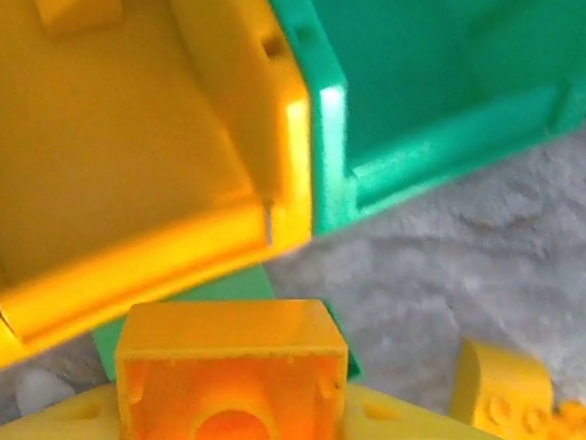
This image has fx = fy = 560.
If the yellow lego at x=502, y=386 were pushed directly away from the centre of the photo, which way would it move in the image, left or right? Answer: right
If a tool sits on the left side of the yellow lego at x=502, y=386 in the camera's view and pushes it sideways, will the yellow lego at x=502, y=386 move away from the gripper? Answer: yes
